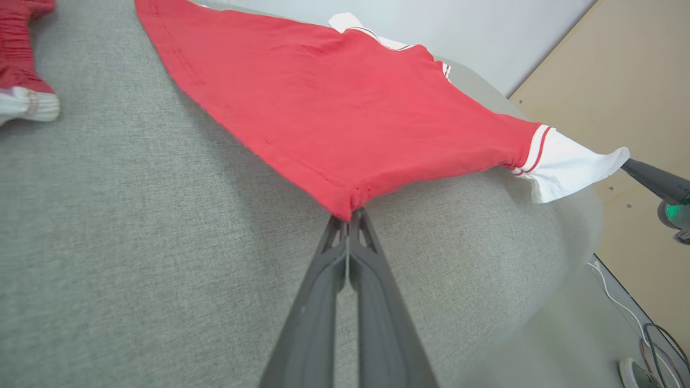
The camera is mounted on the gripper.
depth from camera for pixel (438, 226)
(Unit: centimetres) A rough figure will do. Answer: 23 cm
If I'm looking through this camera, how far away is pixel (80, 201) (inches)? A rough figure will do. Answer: 5 in
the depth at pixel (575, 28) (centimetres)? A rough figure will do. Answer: 86 cm
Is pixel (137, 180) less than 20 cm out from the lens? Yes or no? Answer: yes
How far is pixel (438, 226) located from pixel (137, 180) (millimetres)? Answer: 217 mm
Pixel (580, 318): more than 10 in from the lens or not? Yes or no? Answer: yes
